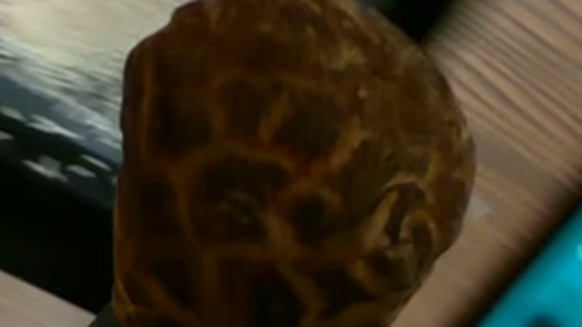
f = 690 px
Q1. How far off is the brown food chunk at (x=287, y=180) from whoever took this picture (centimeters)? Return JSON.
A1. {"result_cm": 6.4}

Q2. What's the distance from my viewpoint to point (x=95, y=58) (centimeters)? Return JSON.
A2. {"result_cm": 21.8}

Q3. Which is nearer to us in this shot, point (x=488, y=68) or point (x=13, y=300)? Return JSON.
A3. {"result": "point (x=488, y=68)"}

